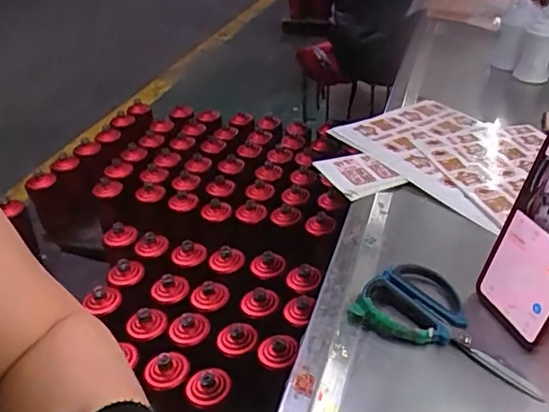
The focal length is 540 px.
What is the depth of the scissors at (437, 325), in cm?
47.2
